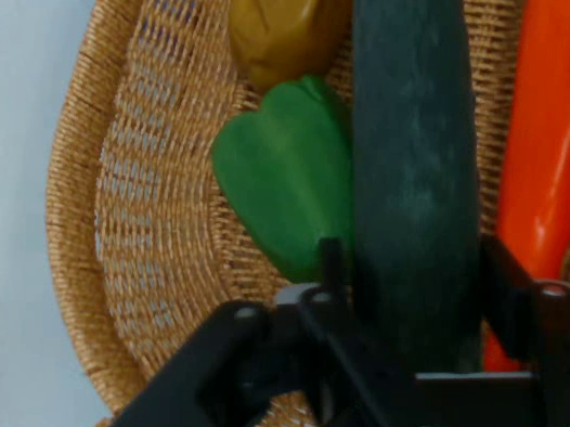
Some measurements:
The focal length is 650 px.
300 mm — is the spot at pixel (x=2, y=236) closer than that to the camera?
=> no
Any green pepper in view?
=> yes
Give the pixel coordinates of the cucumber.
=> (x=413, y=144)
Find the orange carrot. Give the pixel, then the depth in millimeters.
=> (x=569, y=102), 243 mm
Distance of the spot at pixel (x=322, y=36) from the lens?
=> Roughly 292 mm from the viewpoint.
